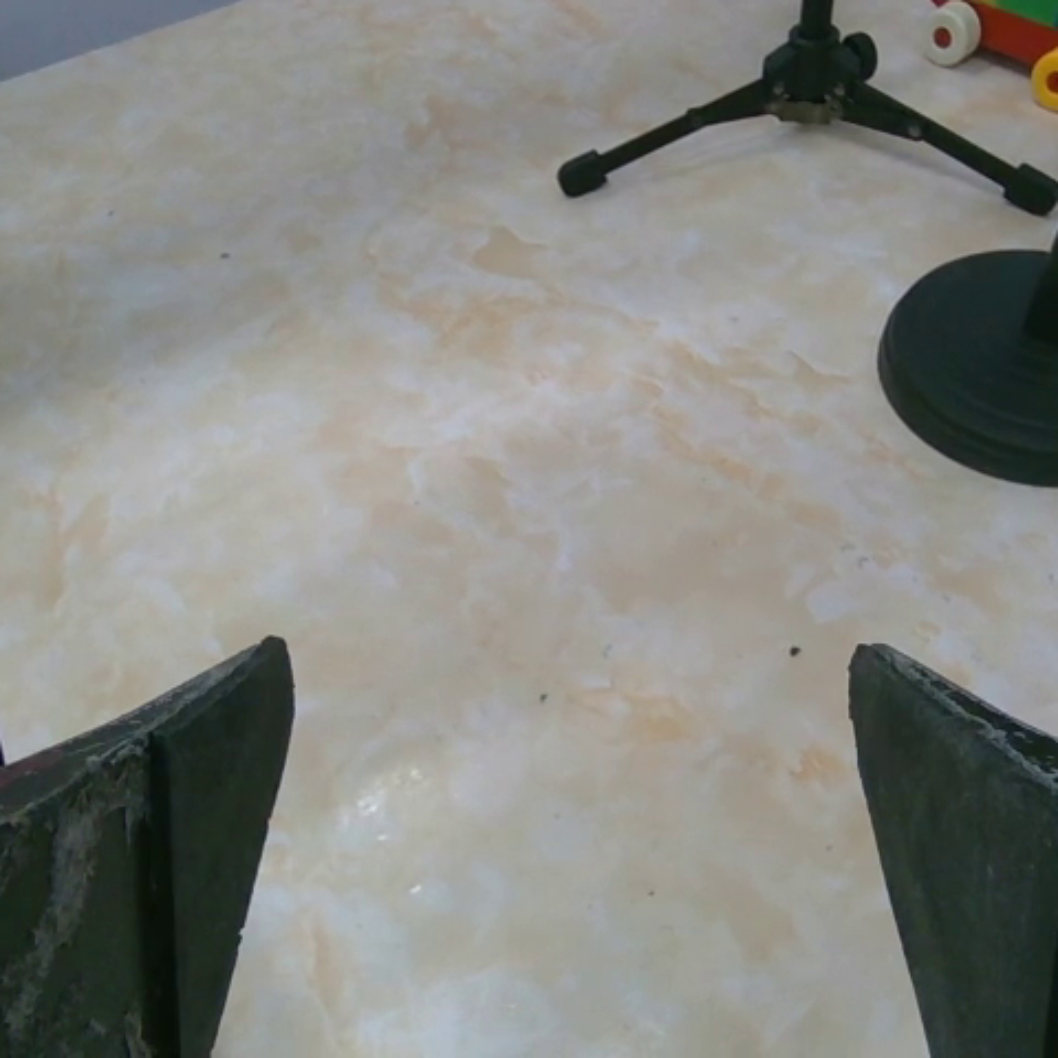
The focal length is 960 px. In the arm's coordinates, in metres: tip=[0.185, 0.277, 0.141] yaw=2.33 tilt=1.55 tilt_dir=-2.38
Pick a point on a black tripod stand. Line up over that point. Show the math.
Black tripod stand: at (812, 89)
Where the gripper would land: (612, 924)
Error right in the image ≈ 0.098 m
Error up in the image ≈ 0.352 m
Image right, in the arm's axes = (cos(yaw), sin(yaw)) = (cos(2.33), sin(2.33)) = (-0.688, 0.725)
Image up, in the arm's axes = (-sin(yaw), cos(yaw)) = (-0.725, -0.688)
Move = error right × image right + error up × image up = 0.098 × (-0.688, 0.725) + 0.352 × (-0.725, -0.688) = (-0.323, -0.171) m
New position = tip + move = (0.185, 0.277) + (-0.323, -0.171) = (-0.138, 0.106) m
Distance to move = √((-0.323)² + (-0.171)²) = 0.365 m
Lined up before moving (within 0.02 m)? 0.365 ≥ 0.02, so no
